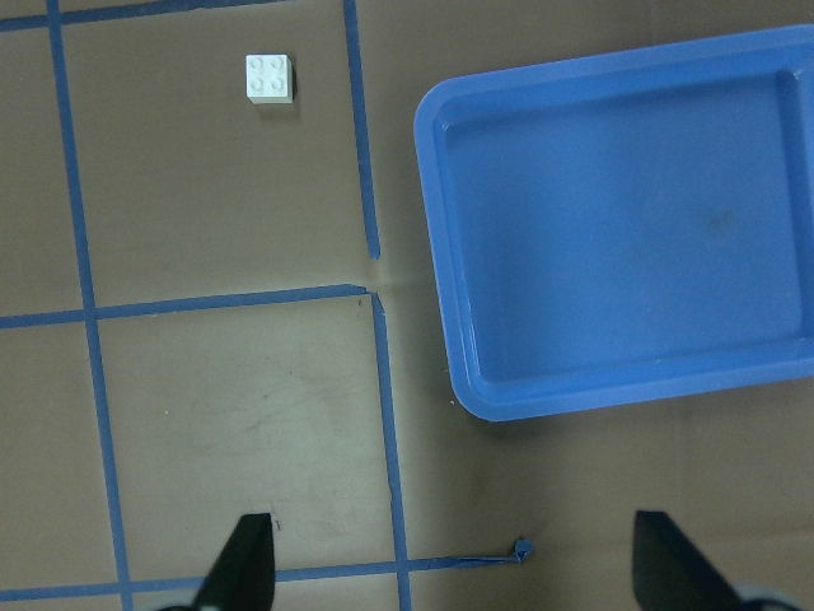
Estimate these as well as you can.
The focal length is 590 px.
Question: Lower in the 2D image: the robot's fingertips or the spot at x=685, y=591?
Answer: the spot at x=685, y=591

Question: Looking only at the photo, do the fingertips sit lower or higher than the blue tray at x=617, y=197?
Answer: lower

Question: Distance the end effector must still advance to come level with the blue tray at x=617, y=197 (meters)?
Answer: 0.333m

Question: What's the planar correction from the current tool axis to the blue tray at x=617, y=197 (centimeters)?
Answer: 15.7cm right, 11.3cm up

